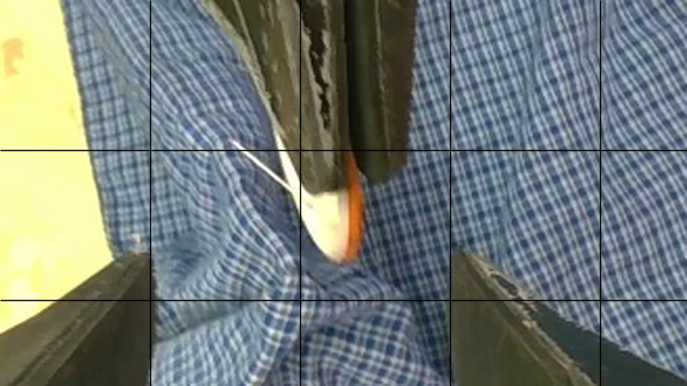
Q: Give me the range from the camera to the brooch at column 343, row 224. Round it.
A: 6 inches
